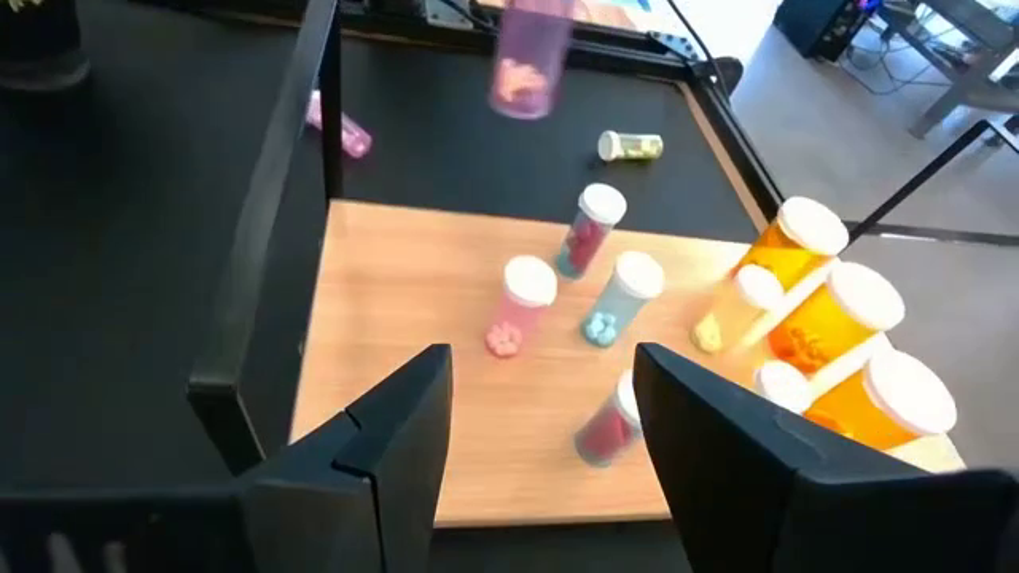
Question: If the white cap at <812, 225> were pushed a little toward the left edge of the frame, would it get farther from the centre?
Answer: No.

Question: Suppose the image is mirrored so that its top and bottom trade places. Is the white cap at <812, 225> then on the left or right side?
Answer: Right.

